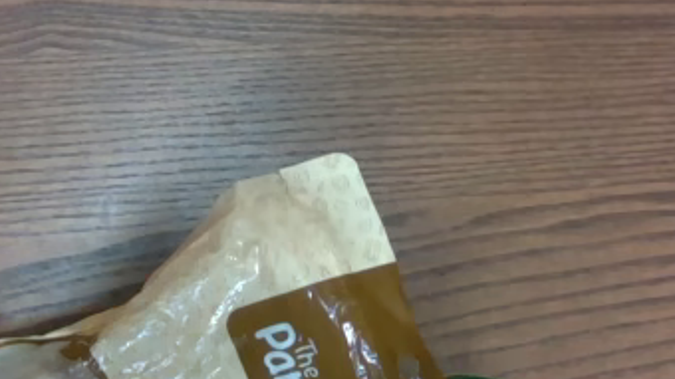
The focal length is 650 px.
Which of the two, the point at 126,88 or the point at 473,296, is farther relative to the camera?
the point at 473,296

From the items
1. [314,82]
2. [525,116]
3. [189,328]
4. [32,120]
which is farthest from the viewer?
[525,116]

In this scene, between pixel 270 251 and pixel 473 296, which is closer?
pixel 270 251

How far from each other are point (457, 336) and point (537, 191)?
0.250 feet

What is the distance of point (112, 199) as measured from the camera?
0.27m

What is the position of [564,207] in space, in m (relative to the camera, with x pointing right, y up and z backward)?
(0.104, -0.009, -0.311)

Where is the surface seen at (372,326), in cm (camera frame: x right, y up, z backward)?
(1.1, -4.4, -20.6)

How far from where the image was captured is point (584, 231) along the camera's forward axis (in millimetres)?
313

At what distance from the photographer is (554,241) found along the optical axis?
30.9 centimetres

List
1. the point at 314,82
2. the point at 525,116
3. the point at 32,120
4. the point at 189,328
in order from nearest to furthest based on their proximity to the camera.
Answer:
the point at 189,328 < the point at 32,120 < the point at 314,82 < the point at 525,116

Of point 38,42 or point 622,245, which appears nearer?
point 38,42

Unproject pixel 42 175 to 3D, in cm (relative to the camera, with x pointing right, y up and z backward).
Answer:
(-12.3, 0.6, -25.9)

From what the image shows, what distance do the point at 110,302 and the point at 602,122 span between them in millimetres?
239

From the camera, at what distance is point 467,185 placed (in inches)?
11.86

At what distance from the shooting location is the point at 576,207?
313mm

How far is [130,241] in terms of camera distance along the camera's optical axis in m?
0.27

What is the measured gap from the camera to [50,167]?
10.25 inches

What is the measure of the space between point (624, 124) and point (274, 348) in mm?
208

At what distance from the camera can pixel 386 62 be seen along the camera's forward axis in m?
0.30

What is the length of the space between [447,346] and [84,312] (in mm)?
161

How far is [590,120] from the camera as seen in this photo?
0.32m

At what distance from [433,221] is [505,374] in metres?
0.08

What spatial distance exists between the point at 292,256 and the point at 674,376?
218mm
